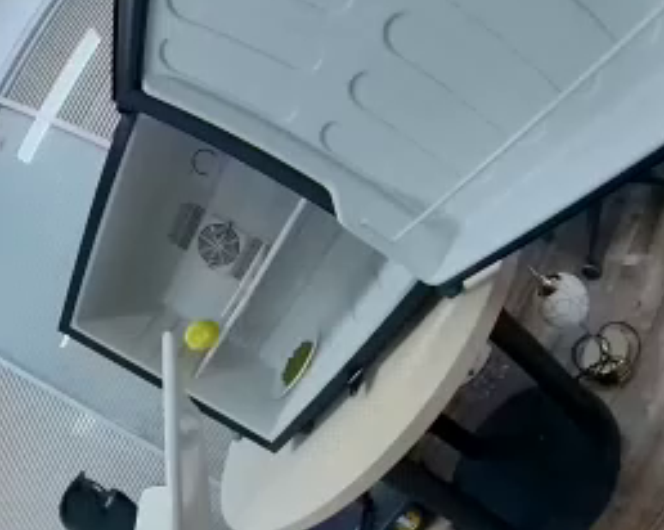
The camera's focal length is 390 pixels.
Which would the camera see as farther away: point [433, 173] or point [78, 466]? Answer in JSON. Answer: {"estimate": "point [78, 466]"}
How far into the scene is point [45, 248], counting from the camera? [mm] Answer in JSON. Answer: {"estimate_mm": 1457}
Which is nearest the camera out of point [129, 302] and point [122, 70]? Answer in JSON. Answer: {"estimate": "point [122, 70]"}
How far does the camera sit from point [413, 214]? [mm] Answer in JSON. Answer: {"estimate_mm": 448}
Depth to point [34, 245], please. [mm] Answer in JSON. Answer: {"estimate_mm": 1446}
